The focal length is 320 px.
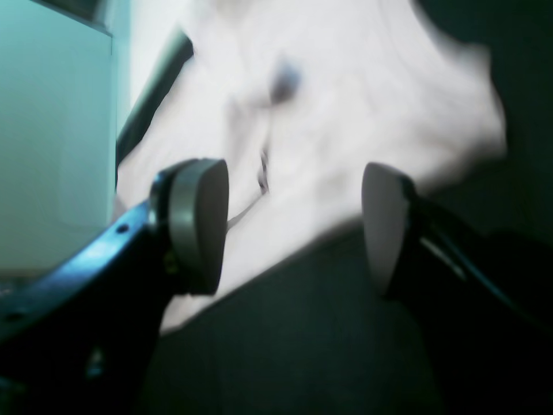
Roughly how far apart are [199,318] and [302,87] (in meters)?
0.283

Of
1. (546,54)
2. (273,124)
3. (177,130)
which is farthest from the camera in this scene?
(177,130)

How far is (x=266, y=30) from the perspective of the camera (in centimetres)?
34.3

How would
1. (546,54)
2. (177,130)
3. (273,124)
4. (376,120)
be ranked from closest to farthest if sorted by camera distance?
(546,54) < (376,120) < (273,124) < (177,130)

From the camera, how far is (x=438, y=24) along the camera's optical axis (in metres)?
0.187

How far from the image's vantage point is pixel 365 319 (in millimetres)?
200

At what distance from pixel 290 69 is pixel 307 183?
120 mm

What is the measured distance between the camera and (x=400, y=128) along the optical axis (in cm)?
19.9

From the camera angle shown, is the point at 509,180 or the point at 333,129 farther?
the point at 333,129

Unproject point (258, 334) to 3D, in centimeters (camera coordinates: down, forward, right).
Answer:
(11.5, 28.6, -1.6)

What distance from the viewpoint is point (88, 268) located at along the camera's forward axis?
6.7 centimetres

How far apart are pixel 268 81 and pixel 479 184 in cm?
23.5

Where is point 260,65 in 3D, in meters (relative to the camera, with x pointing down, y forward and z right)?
(-0.155, 0.346, -0.017)

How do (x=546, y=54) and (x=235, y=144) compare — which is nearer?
(x=546, y=54)

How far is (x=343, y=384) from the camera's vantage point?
0.207 metres

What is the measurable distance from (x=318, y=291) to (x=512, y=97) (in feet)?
0.553

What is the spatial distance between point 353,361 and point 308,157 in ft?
0.513

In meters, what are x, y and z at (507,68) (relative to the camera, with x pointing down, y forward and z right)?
(-0.071, 0.155, 0.118)

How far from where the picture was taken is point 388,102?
0.684ft

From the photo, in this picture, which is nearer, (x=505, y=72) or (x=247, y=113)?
(x=505, y=72)

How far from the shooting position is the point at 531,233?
0.450 feet

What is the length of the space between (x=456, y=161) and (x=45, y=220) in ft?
2.820

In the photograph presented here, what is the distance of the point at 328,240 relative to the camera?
0.234 meters
